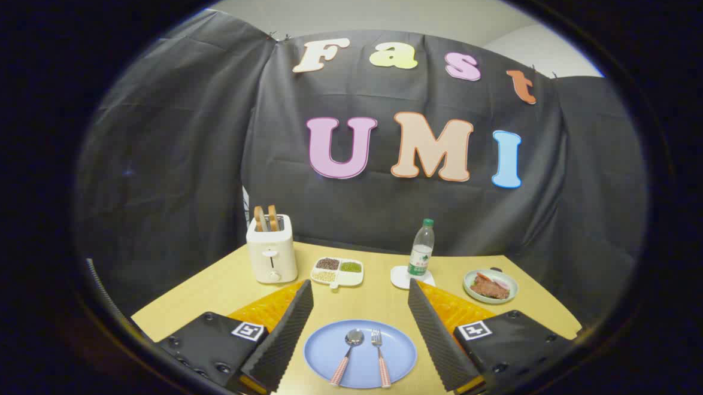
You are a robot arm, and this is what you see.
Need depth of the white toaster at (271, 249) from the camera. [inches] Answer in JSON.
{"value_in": 17.1}
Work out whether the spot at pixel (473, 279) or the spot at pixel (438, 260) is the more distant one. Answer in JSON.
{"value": "spot at pixel (438, 260)"}
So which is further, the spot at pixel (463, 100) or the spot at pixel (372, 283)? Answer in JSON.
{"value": "spot at pixel (463, 100)"}
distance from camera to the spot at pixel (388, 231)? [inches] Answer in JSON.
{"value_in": 32.1}
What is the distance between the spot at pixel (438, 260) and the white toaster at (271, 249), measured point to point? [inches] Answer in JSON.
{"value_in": 23.3}
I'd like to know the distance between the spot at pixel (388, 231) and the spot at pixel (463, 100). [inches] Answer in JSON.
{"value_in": 30.1}
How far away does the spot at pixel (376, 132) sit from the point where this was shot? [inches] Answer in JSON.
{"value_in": 29.7}
